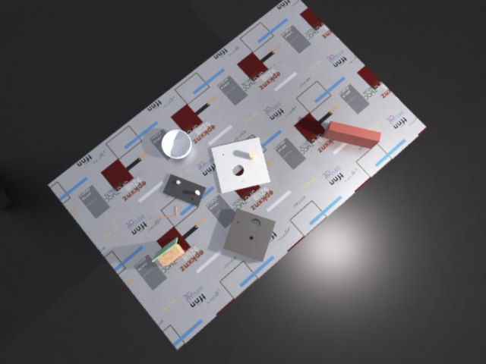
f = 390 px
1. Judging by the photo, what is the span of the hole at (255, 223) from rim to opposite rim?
1 inch
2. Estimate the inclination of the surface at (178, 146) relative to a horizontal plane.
0 deg
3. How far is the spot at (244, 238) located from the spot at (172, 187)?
11 inches
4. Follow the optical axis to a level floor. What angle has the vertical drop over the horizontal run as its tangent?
79 deg
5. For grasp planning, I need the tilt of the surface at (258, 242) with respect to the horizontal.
0 deg
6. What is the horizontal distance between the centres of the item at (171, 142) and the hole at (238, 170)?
8 inches
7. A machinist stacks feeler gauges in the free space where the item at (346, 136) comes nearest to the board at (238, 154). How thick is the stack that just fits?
8 inches
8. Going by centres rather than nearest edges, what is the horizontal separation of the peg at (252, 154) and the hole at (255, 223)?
8 inches
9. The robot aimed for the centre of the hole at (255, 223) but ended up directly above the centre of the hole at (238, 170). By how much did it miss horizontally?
7 inches
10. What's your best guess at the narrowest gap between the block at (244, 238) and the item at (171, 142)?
9 inches
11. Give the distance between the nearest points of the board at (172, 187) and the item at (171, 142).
2 inches
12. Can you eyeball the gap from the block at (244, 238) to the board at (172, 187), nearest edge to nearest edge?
4 inches
